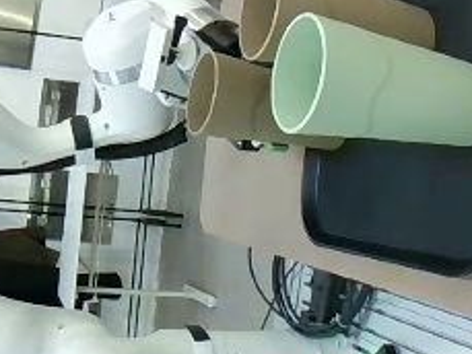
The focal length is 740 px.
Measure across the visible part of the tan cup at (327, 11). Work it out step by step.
Physical size ≈ 16.3 cm
Opposite edges: (242, 11), (425, 11)
Size in the image = 425 − 242 = 183 px
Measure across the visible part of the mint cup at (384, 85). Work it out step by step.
Physical size ≈ 7.3 cm
Opposite edges: (380, 137), (388, 37)
Size in the image = √((388 − 380)² + (137 − 37)²) = 100 px
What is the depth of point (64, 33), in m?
4.332
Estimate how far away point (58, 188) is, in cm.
437.4
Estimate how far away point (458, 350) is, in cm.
79.9
